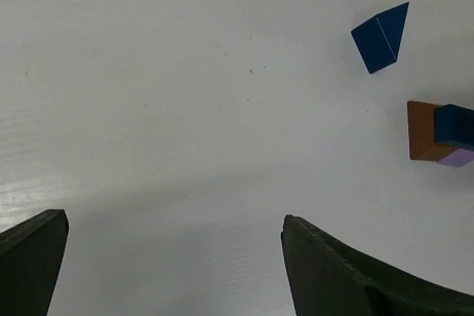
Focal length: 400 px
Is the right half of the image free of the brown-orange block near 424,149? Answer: no
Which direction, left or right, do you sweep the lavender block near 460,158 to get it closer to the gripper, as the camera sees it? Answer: left
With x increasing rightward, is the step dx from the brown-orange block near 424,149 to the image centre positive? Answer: no
